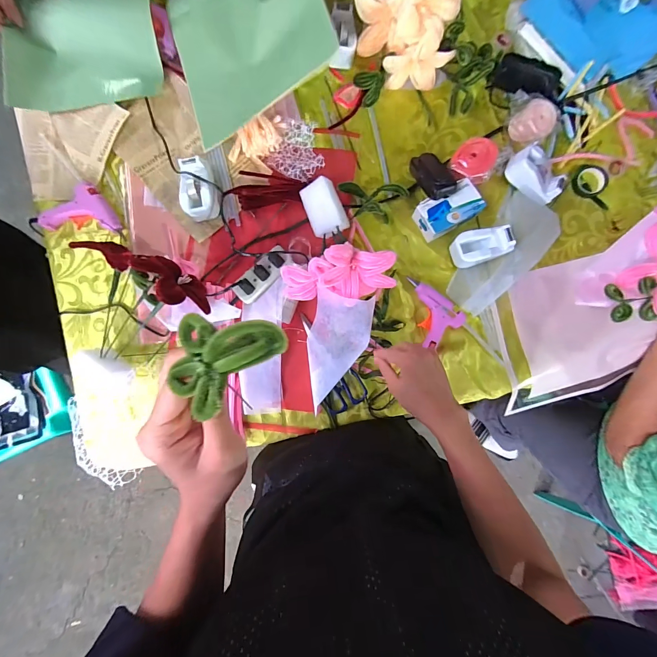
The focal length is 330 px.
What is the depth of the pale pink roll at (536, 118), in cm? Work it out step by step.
Edges: (508, 121), (557, 121)
Actual size ≈ 8.8 cm
Apparent size = 557 − 508 = 49 px
Depth = focal length × actual size / apparent size = 330 × 8.8 / 49 = 59.3 cm
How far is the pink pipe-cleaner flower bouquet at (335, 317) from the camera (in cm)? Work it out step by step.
Edges: (317, 256), (317, 412)
Actual size ≈ 25.3 cm
Apparent size = 412 − 256 = 156 px
Depth = focal length × actual size / apparent size = 330 × 25.3 / 156 = 53.5 cm
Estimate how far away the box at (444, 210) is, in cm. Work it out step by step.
Edges: (417, 226), (478, 191)
Actual size ≈ 12.8 cm
Apparent size = √((478 − 417)² + (226 − 191)²) = 70 px
Depth = focal length × actual size / apparent size = 330 × 12.8 / 70 = 60.3 cm
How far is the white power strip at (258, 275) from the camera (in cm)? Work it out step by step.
Edges: (238, 298), (285, 251)
Actual size ≈ 11.6 cm
Apparent size = √((285 − 238)² + (298 − 251)²) = 66 px
Depth = focal length × actual size / apparent size = 330 × 11.6 / 66 = 58.0 cm
